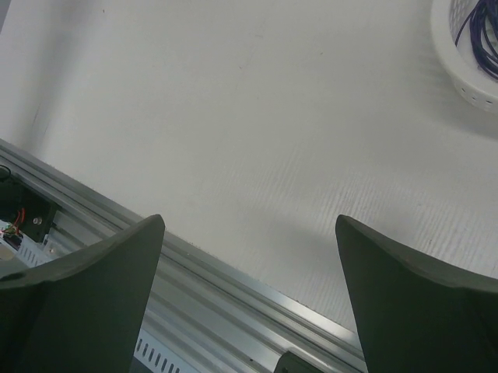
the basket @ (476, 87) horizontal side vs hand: Right
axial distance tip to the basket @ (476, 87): 9.9 centimetres
